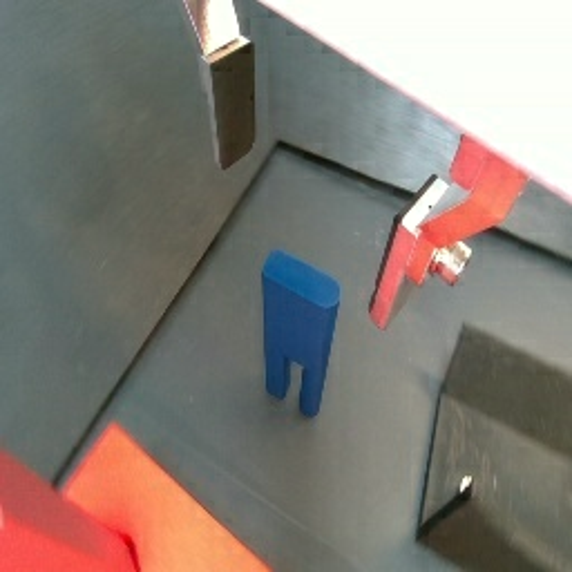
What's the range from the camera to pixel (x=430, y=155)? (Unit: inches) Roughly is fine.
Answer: Depth: 13 inches.
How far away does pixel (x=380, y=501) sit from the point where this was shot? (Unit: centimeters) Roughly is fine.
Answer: 22 centimeters from the camera.
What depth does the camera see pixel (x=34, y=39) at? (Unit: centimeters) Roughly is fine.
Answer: Close to 23 centimeters.
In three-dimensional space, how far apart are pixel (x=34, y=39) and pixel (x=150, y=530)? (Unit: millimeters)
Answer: roughly 241 millimeters
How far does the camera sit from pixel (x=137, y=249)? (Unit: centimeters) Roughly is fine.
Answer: 26 centimeters, roughly.
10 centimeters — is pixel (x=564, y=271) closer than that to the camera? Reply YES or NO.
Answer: NO.
